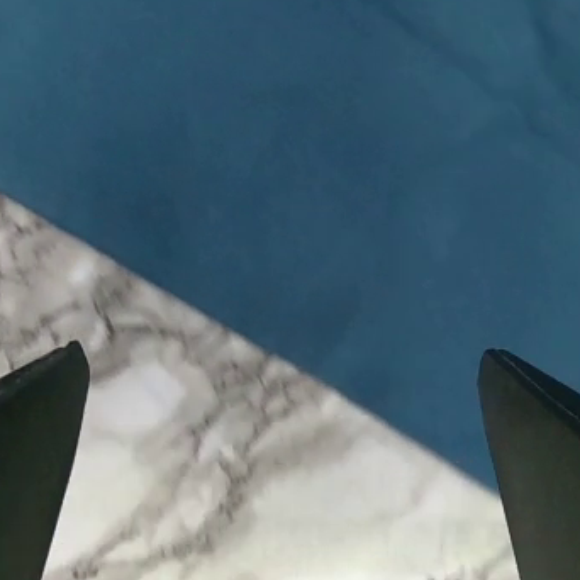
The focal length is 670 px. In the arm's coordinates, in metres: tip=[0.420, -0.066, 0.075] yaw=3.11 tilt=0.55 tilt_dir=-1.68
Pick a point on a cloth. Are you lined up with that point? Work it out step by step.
Cloth: pixel (443, 70)
Where the gripper would land: (281, 291)
Error right in the picture ~ 0.044 m
Error up in the picture ~ 0.062 m
Picture right, in the arm's axes = (cos(yaw), sin(yaw)) = (cos(3.11), sin(3.11)) = (-1.000, 0.032)
Picture up, in the arm's axes = (-sin(yaw), cos(yaw)) = (-0.032, -1.000)
Move = error right * picture right + error up * picture up = 0.044 * (-1.000, 0.032) + 0.062 * (-0.032, -1.000) = (-0.046, -0.061) m
Target = tip + move = (0.420, -0.066) + (-0.046, -0.061) = (0.374, -0.127) m
Length of the move = sqrt((-0.046)**2 + (-0.061)**2) = 0.076 m
Lined up (within 0.02 m)? 0.076 >= 0.02, so no
